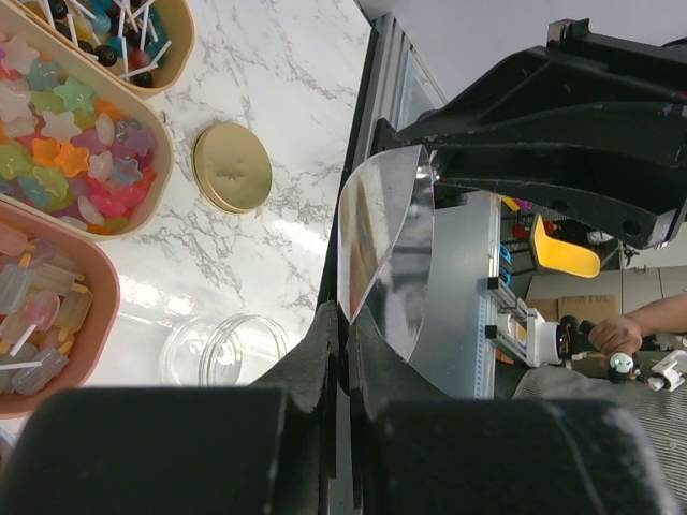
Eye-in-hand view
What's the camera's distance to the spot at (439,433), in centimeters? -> 3.2 cm
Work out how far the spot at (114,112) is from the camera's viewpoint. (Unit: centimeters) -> 28.7 cm
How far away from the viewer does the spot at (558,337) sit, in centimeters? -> 110.6 cm
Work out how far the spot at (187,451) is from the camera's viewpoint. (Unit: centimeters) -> 3.1 cm
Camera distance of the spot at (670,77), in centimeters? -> 17.1 cm
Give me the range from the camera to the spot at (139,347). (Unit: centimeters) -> 30.9 cm
